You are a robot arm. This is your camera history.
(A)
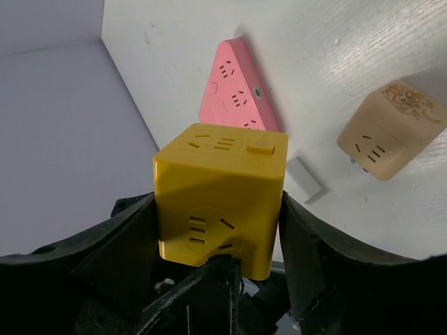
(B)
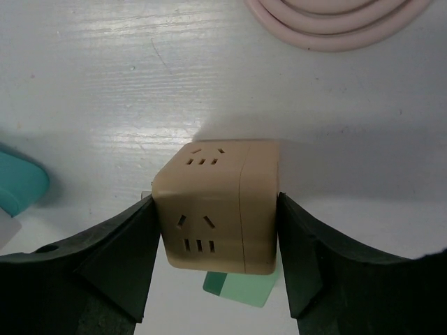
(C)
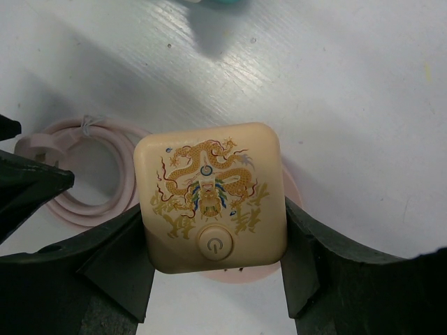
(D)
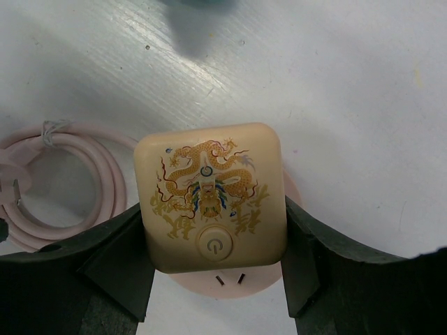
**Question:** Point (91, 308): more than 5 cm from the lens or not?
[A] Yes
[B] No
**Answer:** A

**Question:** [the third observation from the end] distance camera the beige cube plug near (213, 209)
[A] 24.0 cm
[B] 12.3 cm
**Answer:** B

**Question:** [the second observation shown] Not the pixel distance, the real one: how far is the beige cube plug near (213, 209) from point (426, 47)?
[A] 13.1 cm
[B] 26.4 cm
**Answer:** A

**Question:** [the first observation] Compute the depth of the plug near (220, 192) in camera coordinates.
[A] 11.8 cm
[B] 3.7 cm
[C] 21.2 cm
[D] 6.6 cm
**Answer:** A

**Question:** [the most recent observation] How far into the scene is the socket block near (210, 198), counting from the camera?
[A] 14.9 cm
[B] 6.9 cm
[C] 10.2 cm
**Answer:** C

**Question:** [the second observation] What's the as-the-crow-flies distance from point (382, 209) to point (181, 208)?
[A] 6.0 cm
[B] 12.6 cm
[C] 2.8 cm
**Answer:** B

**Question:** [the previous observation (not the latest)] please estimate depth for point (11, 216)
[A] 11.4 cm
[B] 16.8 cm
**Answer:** B

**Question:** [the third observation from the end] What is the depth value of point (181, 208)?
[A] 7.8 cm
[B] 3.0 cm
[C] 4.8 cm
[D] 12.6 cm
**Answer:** D

